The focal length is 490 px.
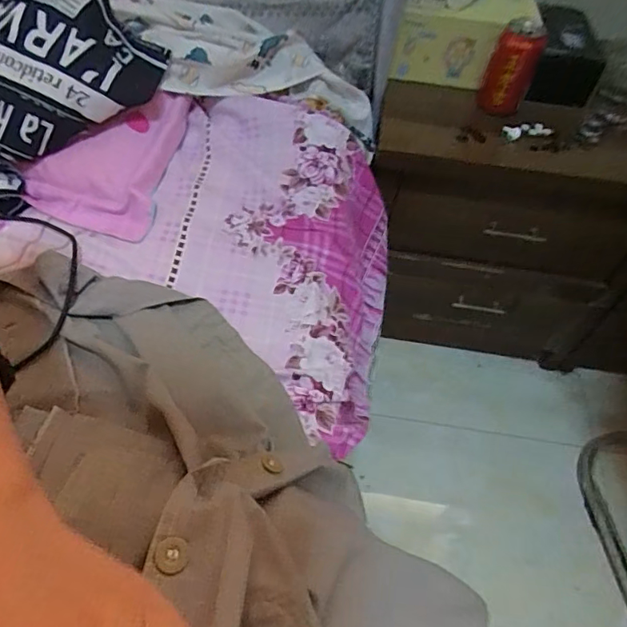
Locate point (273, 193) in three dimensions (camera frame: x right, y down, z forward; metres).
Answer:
(-0.048, -0.144, 0.591)

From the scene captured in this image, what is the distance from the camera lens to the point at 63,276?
19.49 inches

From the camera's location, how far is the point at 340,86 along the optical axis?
27.18 inches

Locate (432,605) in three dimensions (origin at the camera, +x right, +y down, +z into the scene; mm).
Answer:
(77, 188, 319)

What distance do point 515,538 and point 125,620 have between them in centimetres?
82.0

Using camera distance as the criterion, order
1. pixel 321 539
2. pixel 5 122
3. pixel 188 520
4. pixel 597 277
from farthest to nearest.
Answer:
pixel 597 277, pixel 5 122, pixel 321 539, pixel 188 520

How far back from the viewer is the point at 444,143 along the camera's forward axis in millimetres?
700

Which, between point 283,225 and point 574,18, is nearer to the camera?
point 283,225

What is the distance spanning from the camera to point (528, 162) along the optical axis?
26.90 inches

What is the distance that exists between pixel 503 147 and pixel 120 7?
552mm

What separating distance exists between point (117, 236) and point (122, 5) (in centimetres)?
34.5

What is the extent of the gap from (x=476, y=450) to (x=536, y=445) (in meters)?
0.110

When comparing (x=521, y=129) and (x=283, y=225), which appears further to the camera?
(x=521, y=129)

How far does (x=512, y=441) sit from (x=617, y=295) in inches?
12.43

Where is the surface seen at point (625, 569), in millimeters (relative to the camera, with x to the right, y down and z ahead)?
(491, 404, 779)

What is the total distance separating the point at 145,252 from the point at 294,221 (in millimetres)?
173

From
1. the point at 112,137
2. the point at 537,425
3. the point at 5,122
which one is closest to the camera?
the point at 5,122

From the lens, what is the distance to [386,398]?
96.8cm

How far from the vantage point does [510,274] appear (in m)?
0.824

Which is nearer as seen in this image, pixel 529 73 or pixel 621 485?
pixel 529 73

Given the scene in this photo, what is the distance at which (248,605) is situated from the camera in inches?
10.26

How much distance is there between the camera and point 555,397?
38.37 inches

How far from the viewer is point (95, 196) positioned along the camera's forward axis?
57.3cm
